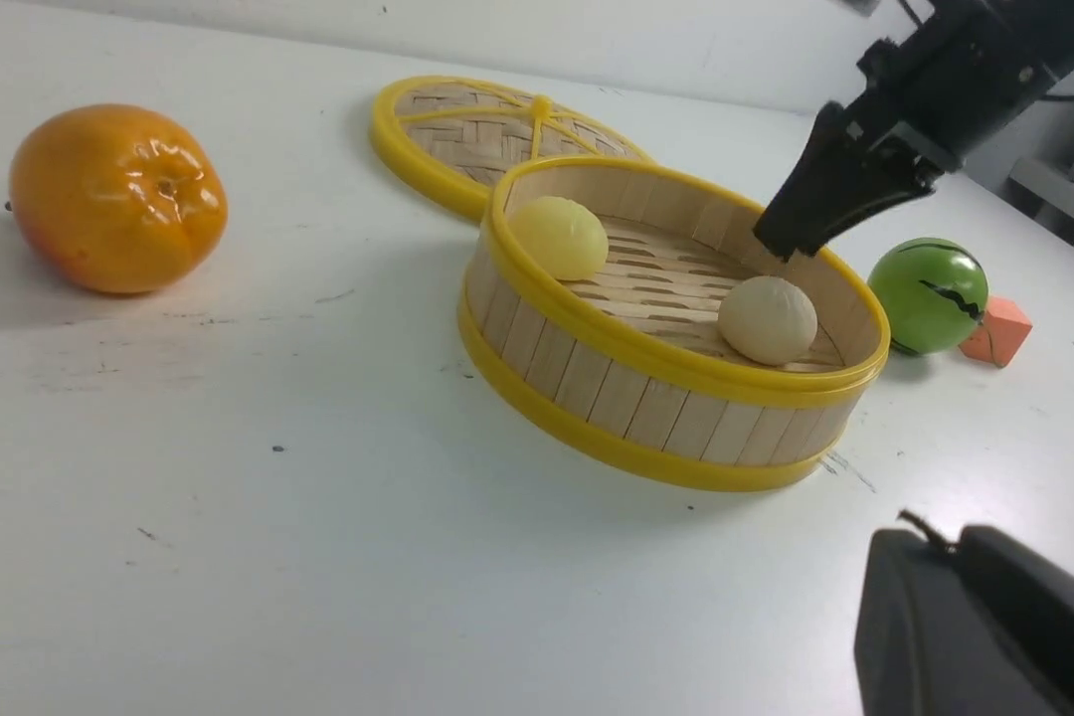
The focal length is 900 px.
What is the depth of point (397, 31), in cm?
77.0
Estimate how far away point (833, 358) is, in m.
0.484
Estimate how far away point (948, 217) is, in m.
0.930
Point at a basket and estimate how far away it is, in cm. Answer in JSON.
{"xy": [601, 354], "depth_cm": 39.2}
